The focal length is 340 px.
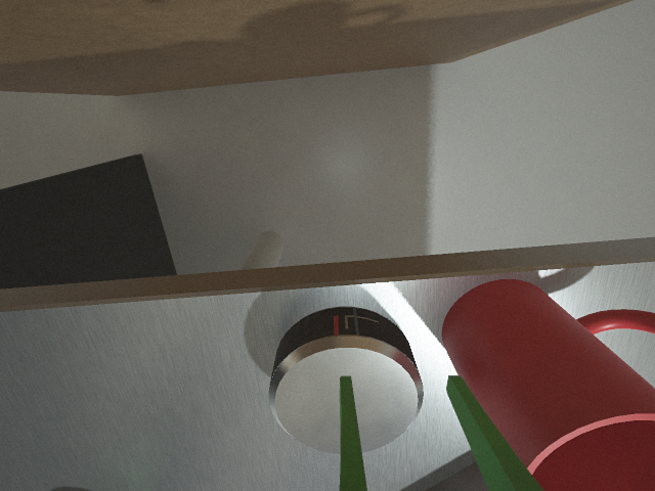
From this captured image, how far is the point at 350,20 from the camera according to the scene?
33.6cm

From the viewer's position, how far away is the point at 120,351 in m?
0.21

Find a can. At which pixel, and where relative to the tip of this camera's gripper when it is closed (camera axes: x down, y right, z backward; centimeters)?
(334,356), offset (1.3, -1.9, -6.5)

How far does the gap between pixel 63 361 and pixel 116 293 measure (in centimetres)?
6.0

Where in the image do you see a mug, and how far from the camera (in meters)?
(556, 386), 0.126 meters

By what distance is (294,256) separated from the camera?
3.702 feet

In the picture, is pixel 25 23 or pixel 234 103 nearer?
pixel 25 23

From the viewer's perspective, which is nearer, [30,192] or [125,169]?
[30,192]

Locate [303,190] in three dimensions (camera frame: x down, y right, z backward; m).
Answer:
(-0.168, -0.074, -1.044)

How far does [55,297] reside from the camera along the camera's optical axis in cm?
21.0

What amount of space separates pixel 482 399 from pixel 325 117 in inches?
36.28

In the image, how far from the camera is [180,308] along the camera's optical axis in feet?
0.66

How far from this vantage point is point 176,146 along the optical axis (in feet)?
3.26

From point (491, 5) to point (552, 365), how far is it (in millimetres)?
349

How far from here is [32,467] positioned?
0.26 metres

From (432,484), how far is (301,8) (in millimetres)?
391

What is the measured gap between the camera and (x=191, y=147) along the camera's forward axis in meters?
1.00

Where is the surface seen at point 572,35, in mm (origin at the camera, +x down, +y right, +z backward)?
(-547, 638, -885)

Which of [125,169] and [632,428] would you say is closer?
[632,428]
